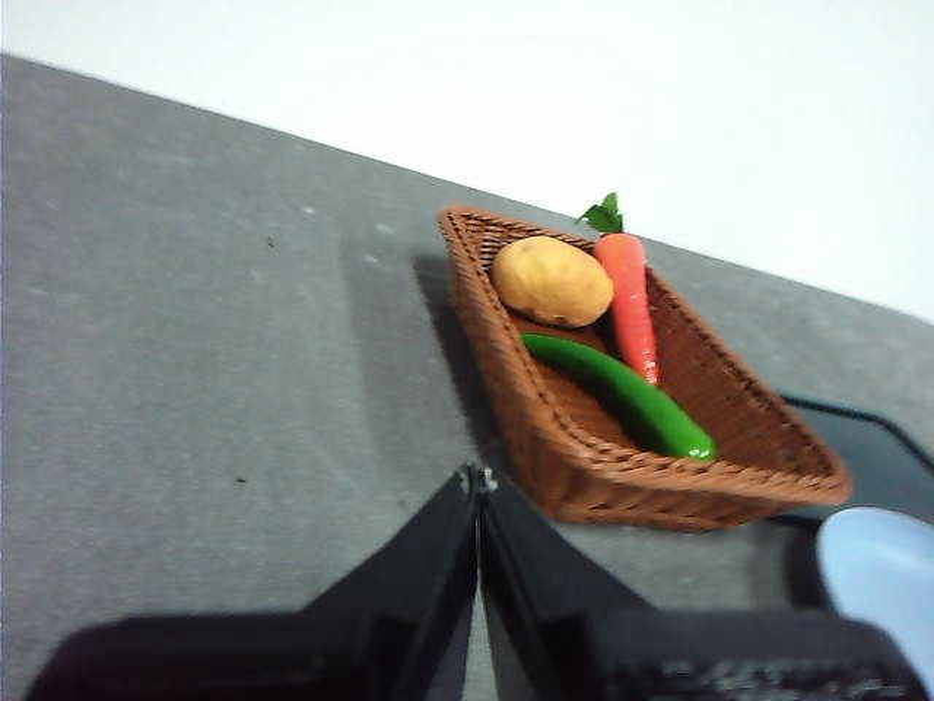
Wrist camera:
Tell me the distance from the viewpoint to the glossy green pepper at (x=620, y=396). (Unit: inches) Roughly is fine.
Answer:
16 inches
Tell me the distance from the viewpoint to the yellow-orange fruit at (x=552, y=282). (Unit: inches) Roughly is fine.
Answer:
19 inches
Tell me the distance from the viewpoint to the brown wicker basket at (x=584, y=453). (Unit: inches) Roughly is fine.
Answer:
11 inches
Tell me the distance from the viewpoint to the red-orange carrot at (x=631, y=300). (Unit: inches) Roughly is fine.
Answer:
20 inches
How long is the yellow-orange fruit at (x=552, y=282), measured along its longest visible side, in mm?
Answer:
91 millimetres
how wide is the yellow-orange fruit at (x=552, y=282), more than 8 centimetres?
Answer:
nope
